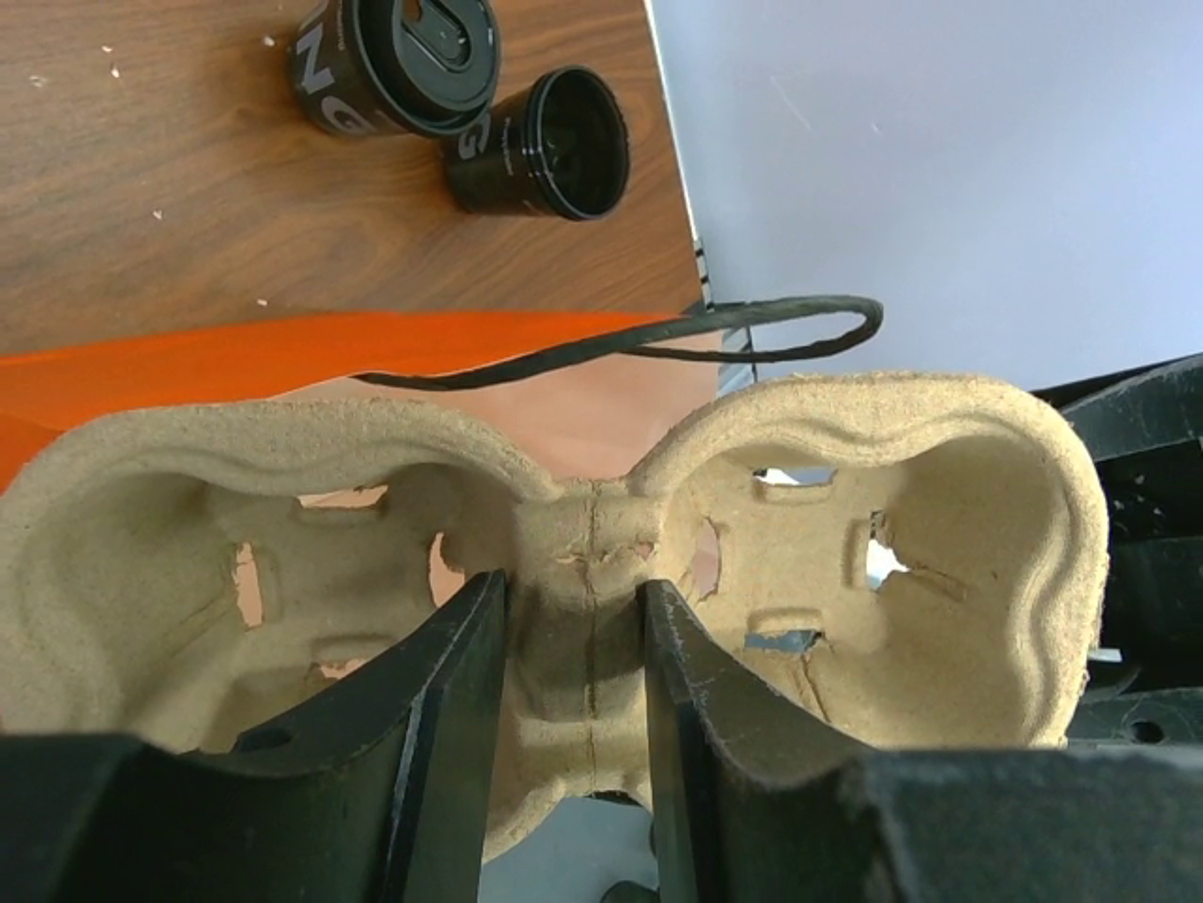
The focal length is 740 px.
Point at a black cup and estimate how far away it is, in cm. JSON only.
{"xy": [536, 149], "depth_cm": 42.3}
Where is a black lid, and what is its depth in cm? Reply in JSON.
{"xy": [433, 47], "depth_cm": 35.7}
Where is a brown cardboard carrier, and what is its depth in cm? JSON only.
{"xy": [126, 634], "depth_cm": 13.7}
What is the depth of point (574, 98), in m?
0.467
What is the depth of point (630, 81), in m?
0.640
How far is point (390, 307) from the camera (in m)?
0.474
